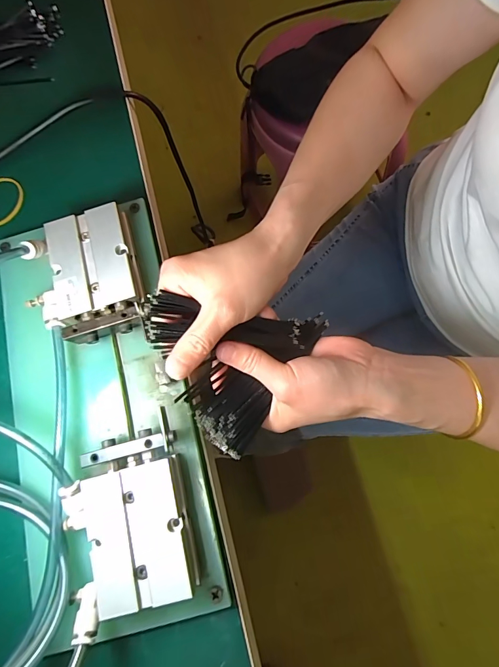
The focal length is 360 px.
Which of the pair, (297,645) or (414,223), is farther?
(297,645)

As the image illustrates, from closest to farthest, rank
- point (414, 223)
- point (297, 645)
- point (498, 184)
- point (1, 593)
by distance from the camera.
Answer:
1. point (498, 184)
2. point (1, 593)
3. point (414, 223)
4. point (297, 645)

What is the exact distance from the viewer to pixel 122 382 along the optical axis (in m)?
0.260

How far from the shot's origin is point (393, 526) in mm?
923

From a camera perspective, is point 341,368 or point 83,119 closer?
point 341,368

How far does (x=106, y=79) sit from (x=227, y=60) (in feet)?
3.797

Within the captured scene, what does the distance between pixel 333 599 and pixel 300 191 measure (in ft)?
3.222

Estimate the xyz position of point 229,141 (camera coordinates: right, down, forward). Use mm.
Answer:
(-73, -708, 1295)

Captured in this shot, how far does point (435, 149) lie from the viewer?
42.3 cm

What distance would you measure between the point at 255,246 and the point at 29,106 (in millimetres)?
263

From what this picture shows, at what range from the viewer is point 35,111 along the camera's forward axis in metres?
0.314

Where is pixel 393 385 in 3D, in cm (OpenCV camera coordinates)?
(9.3, 3.2, 23.5)

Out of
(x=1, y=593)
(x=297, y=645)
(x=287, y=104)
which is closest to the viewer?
(x=1, y=593)

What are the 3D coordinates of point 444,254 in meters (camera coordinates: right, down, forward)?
(0.195, -0.080, 0.354)

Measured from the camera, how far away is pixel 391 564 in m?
0.907

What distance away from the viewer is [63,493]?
225mm

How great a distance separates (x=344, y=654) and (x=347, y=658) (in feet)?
0.033

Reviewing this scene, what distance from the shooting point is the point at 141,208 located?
0.278 m

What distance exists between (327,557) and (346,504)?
0.421 ft

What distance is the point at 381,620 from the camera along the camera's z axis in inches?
34.56

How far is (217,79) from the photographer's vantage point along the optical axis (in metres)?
1.233

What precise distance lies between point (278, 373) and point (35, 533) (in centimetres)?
17.6

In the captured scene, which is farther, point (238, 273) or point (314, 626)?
point (314, 626)
